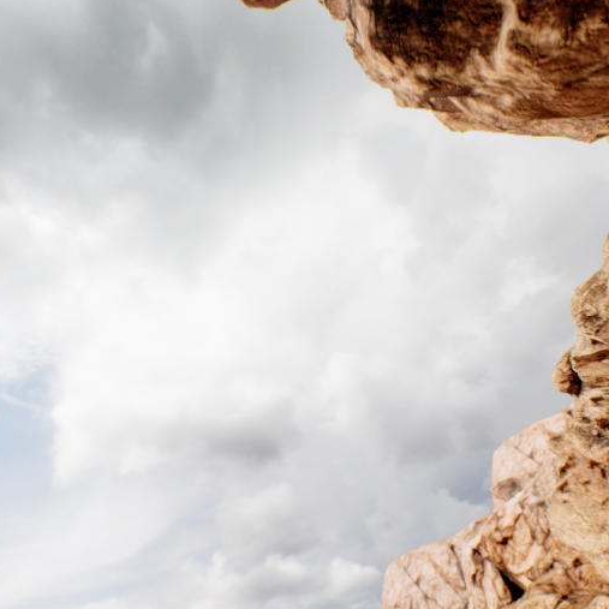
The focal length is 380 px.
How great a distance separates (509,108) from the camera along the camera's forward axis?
625 cm

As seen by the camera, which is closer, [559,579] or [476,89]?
[476,89]

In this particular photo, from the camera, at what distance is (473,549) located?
70695 millimetres

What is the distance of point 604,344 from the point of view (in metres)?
29.2

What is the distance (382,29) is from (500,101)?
2.53 metres

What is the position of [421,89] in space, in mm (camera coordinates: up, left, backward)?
(3737, -2001, -7108)

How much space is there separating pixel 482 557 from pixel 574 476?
36.7m

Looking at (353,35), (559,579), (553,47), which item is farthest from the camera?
(559,579)

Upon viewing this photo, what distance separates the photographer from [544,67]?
5.25m

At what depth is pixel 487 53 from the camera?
5.89 metres

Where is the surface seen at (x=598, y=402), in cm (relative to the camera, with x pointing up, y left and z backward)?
(-879, -2543, -3475)

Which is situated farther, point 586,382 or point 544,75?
point 586,382

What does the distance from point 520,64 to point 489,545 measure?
7756 cm

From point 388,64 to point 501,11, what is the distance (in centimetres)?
210

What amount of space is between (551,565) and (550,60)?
65308 mm

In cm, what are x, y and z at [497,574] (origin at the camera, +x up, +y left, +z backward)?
(-4523, -3180, -6368)

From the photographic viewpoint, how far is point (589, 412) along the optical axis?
35917 mm

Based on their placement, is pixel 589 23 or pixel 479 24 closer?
pixel 589 23

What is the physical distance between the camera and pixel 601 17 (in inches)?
184

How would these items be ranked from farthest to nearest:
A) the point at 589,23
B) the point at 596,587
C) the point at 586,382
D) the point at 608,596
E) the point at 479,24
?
the point at 596,587 > the point at 608,596 > the point at 586,382 > the point at 479,24 > the point at 589,23

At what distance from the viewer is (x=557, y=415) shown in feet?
267

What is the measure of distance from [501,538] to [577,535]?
2268 centimetres

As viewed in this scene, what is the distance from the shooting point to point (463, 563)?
72227 mm
